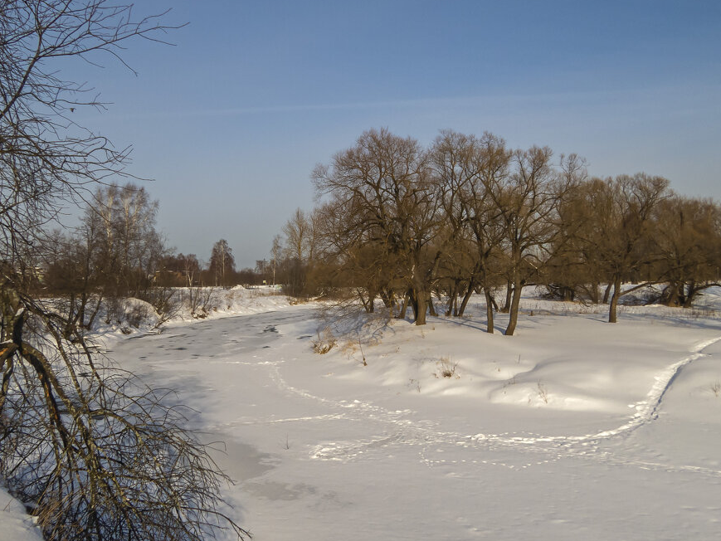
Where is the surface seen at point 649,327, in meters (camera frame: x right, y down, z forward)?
(12.37, 2.45, 24.01)

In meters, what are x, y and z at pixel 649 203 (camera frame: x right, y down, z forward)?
(12.87, -2.96, 25.15)

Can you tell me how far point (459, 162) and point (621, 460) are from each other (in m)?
15.2

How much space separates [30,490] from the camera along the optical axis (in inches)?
173

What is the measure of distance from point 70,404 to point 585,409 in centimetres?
1348

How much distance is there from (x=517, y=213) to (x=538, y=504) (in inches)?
570

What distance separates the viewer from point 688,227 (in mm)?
36521

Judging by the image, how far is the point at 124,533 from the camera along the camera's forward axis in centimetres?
381

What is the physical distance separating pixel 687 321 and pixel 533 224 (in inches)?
449

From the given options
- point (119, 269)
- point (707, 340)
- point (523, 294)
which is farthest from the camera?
point (523, 294)

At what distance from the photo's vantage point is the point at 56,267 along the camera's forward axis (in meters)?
4.23

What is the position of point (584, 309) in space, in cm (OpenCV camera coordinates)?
(1470, 255, 3671)

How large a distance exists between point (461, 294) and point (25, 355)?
31.1 metres

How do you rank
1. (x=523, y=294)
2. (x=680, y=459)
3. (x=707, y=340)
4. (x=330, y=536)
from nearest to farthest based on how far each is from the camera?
(x=330, y=536) < (x=680, y=459) < (x=707, y=340) < (x=523, y=294)

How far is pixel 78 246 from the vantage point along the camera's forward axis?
4.83 m

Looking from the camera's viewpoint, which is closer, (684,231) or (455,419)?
(455,419)

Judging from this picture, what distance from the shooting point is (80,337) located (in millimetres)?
3677

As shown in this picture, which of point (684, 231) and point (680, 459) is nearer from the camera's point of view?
point (680, 459)

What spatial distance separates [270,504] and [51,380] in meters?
5.85

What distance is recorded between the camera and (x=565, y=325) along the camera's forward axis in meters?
25.5

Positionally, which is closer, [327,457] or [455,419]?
[327,457]

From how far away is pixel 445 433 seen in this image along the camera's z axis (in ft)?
41.0

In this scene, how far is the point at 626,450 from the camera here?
36.0 feet
